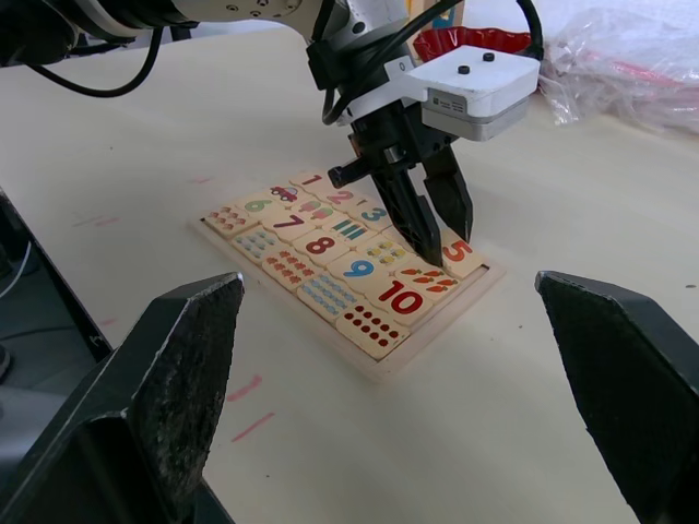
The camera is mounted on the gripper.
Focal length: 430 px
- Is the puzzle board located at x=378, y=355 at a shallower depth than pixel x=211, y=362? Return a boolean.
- False
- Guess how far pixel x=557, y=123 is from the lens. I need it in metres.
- 0.479 m
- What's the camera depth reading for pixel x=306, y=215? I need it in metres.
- 0.333 m
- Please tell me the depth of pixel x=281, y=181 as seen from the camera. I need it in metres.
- 0.380 m
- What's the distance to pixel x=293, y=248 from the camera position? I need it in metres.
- 0.302 m
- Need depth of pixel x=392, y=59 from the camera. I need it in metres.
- 0.236 m
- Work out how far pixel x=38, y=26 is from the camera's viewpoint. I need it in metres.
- 0.245 m
